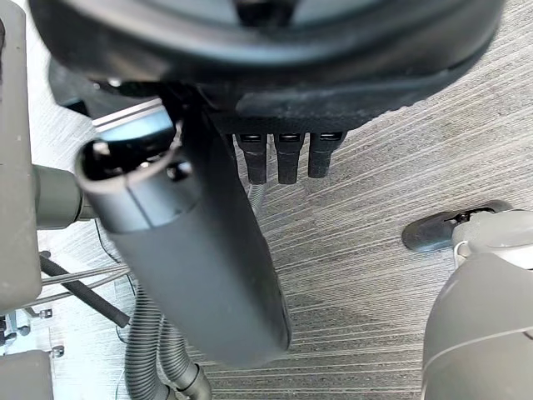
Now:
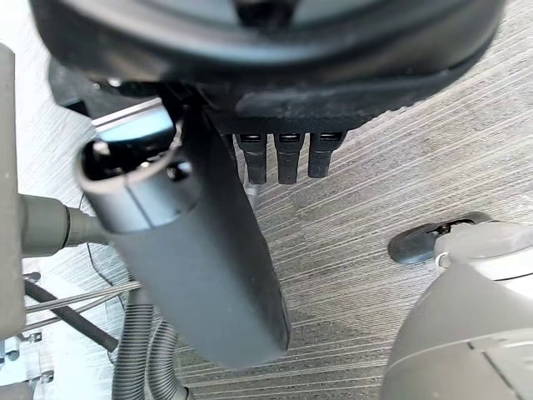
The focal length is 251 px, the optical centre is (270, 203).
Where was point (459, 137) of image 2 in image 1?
[482, 121]
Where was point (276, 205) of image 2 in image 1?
[286, 189]
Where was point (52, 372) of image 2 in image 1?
[62, 347]
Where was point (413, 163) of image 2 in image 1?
[433, 148]
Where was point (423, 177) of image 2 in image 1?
[442, 163]
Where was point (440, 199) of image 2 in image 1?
[460, 186]
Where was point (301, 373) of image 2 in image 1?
[308, 356]
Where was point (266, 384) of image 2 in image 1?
[272, 365]
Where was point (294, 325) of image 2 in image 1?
[302, 310]
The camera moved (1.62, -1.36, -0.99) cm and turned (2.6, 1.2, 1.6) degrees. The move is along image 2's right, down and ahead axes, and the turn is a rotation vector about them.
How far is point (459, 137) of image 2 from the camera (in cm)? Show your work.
In image 1: (482, 121)
Lens distortion: small
Without the rotation = (482, 121) rotated by (-2.6, -1.2, -1.6) degrees = (468, 129)
Disparity in x = 468 − 459 = 9 px, too small to triangulate
Depth by eye ≈ 53.9 cm
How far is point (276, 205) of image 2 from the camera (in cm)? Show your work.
In image 1: (286, 189)
Lens distortion: small
Without the rotation = (286, 189) rotated by (-2.6, -1.2, -1.6) degrees = (280, 200)
Disparity in y = 200 − 205 = -5 px, too small to triangulate
Depth by eye ≈ 74.3 cm
